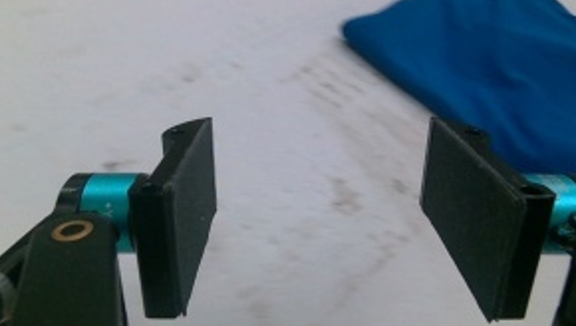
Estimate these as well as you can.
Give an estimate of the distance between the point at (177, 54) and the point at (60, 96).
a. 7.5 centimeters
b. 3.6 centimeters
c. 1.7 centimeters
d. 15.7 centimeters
a
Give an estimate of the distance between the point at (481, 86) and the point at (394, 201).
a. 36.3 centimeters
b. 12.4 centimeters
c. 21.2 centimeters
b
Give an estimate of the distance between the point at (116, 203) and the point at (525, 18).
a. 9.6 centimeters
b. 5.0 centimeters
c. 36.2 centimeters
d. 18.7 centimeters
c
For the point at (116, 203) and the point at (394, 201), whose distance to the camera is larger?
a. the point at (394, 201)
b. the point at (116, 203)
a
